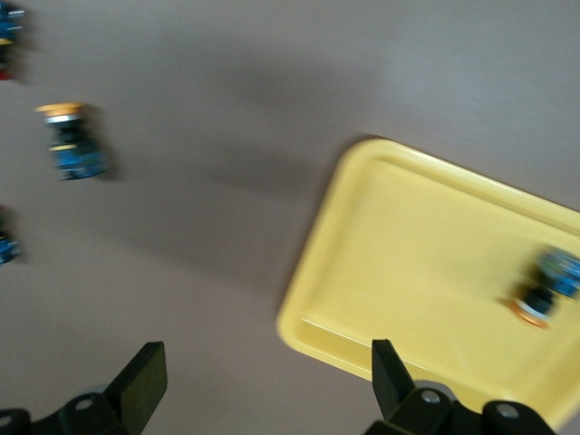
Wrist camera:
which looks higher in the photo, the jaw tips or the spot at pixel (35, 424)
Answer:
the jaw tips
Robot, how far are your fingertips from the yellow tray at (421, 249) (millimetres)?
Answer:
259 mm
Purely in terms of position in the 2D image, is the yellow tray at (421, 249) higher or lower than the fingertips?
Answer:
higher
